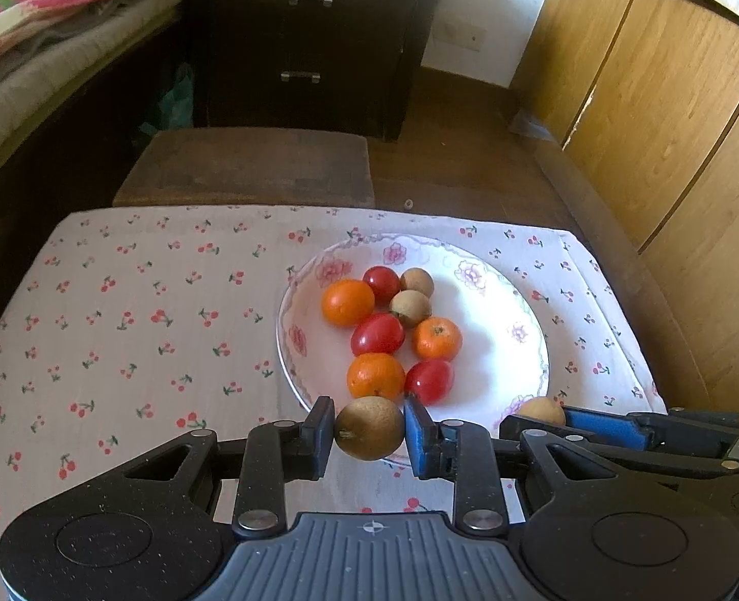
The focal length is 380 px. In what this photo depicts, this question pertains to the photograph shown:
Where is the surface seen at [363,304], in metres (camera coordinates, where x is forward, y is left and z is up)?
(0.256, 0.004, -0.003)

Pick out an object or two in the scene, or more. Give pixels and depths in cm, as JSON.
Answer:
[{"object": "brown fruit", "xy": [368, 428], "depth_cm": 13.4}, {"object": "dark drawer cabinet", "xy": [302, 51], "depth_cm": 73.6}, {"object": "white flowered plate", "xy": [501, 331], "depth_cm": 28.1}, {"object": "brown stool", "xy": [251, 163], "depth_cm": 39.0}, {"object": "cherry-print cloth", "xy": [144, 331], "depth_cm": 24.4}]

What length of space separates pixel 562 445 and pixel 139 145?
2.655 feet

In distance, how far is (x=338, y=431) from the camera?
13.6 cm

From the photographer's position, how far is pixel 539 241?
0.384 m

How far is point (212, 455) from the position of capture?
0.281ft

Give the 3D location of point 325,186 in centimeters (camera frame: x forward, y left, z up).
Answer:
(38.2, 4.5, 11.7)

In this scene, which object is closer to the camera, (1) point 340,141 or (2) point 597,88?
(1) point 340,141

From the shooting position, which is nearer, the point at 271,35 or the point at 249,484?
the point at 249,484

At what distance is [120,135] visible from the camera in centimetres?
48.0

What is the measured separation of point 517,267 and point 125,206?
40.2cm

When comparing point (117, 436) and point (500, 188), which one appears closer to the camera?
point (117, 436)

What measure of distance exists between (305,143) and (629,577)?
0.472 m

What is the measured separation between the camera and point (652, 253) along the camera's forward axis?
0.655 m

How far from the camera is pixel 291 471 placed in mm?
98

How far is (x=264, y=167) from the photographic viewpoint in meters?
0.389

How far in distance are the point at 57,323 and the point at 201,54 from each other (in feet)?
2.506

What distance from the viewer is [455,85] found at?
1172 mm
